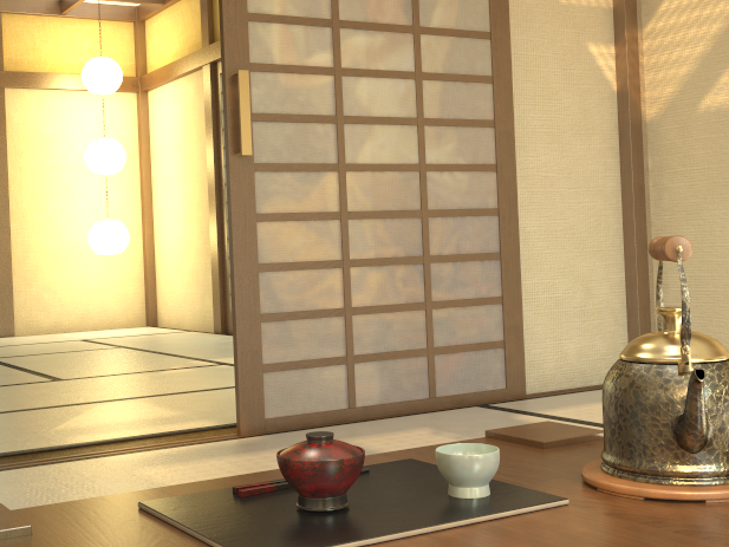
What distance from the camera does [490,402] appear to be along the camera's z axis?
169 inches

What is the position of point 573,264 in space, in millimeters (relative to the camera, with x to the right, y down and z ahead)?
(915, -43, 4713)

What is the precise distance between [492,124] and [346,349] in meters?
1.14

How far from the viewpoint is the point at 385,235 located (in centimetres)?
404

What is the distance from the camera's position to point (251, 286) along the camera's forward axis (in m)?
3.71

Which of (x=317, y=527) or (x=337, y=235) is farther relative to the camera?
(x=337, y=235)

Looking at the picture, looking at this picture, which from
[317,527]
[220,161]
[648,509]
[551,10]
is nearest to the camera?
[317,527]

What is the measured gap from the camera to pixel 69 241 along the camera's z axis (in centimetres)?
941

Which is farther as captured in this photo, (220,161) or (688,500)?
(220,161)

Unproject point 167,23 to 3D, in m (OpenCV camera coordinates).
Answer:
(-1.78, -2.26, 9.30)

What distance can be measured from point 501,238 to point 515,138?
0.48 metres

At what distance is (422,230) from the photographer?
413 centimetres

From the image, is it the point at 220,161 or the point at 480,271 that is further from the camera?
the point at 220,161

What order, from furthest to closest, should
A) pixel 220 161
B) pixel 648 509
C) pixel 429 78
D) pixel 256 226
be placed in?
pixel 220 161, pixel 429 78, pixel 256 226, pixel 648 509

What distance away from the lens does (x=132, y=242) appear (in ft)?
32.0

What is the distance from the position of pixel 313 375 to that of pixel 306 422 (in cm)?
17

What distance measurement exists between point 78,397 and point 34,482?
188cm

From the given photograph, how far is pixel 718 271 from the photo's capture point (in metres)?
4.59

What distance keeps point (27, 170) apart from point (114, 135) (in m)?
0.90

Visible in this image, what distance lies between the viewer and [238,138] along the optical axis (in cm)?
368

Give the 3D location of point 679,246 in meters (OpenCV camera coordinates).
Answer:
(0.36, -0.03, 1.24)

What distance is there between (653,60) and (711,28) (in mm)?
321

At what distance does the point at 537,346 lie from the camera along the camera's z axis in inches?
181
